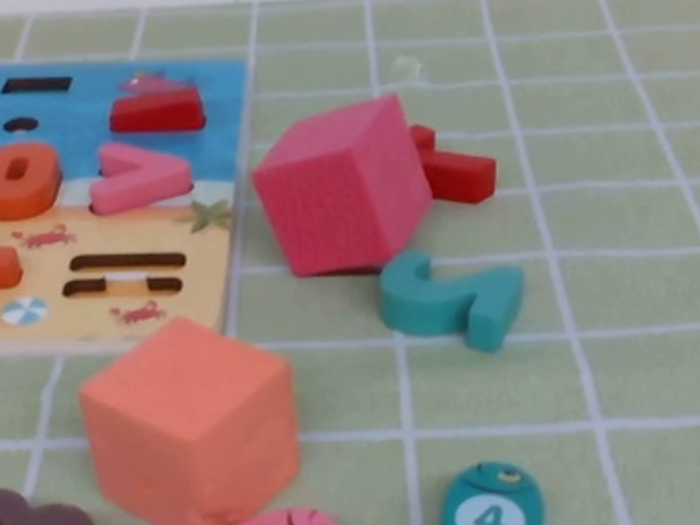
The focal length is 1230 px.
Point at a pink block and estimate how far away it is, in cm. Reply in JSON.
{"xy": [340, 184], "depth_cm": 41.7}
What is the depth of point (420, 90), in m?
0.551
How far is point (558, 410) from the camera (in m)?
0.390
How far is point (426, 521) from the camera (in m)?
0.355
